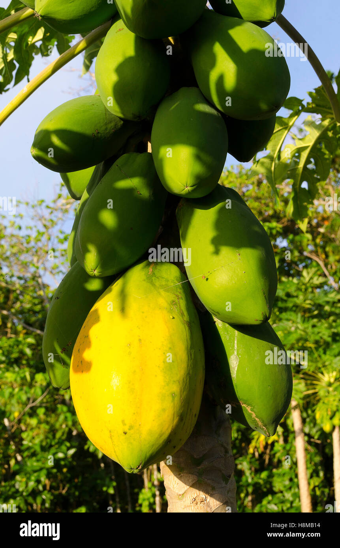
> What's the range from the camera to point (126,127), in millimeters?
1056mm.
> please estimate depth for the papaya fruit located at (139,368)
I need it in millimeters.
I'd say 860mm.
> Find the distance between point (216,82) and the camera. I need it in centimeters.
94.8cm.
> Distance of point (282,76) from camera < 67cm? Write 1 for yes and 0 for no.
0
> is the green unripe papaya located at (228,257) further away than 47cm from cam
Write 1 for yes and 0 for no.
1
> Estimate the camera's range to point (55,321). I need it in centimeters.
It's about 101.7cm away.
